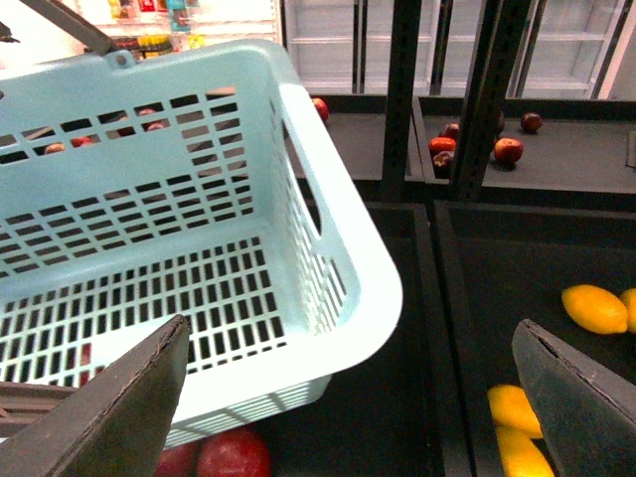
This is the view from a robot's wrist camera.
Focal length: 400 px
[request] Can you tell how far the point at <588, 413> is from the camera?
(1) 16.4 cm
(2) 35.5 cm
(3) 7.6 cm
[reply] 3
[request] need distance the point at <273, 342> to the point at <566, 391>
(1) 3.8 cm
(2) 15.9 cm
(3) 7.8 cm
(4) 32.6 cm
[reply] 4
[request] Which is the closer of the two, the point at <566, 391> or the point at <273, 342>?
(1) the point at <566, 391>
(2) the point at <273, 342>
[reply] 1
[request] Estimate depth: the point at <602, 426>.
(1) 7.3 cm
(2) 10.9 cm
[reply] 1
[request] How far is the point at <483, 197> from the point at <588, 413>?
(1) 184.2 cm
(2) 85.3 cm
(3) 397.9 cm
[reply] 2
[request] Now find how far the point at <64, 236> is from the point at <602, 426>.
(1) 44.9 cm
(2) 74.0 cm
[reply] 1
